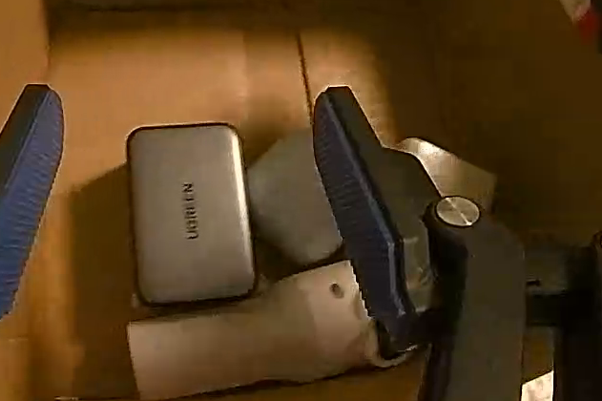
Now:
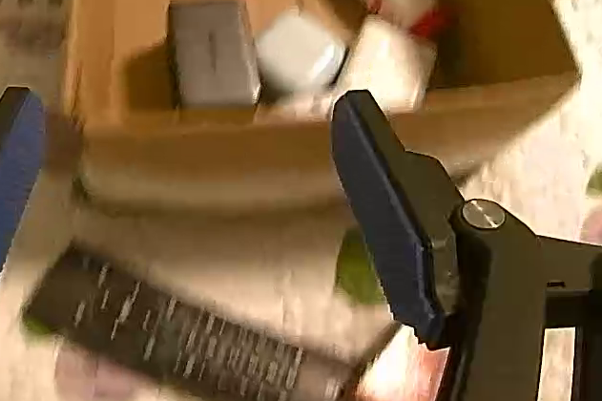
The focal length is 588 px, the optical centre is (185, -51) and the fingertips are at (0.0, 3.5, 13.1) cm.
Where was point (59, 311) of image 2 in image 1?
out of view
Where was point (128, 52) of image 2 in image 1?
[73, 179]
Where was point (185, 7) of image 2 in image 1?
[149, 133]
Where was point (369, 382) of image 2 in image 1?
out of view
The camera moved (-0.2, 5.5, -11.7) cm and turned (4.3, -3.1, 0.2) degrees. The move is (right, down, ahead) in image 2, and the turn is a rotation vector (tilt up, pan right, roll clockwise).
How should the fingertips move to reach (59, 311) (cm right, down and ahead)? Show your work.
Same point in image 1: out of view, so can't triangulate
Depth ≈ 21.9 cm
Right of the camera ≈ -5.5 cm
Down from the camera ≈ 15.9 cm
From the fingertips = (right, down, depth) - fingertips = (-5.5, 15.9, 21.9) - (0.0, 3.5, 13.1) = (-5.5, 12.4, 8.8) cm
Between the fingers? no
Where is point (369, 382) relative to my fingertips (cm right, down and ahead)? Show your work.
Same point in image 1: out of view, so can't triangulate
Depth ≈ 19.5 cm
Right of the camera ≈ 8.0 cm
Down from the camera ≈ 18.8 cm
From the fingertips = (right, down, depth) - fingertips = (8.0, 18.8, 19.5) - (0.0, 3.5, 13.1) = (8.0, 15.3, 6.4) cm
Between the fingers? no
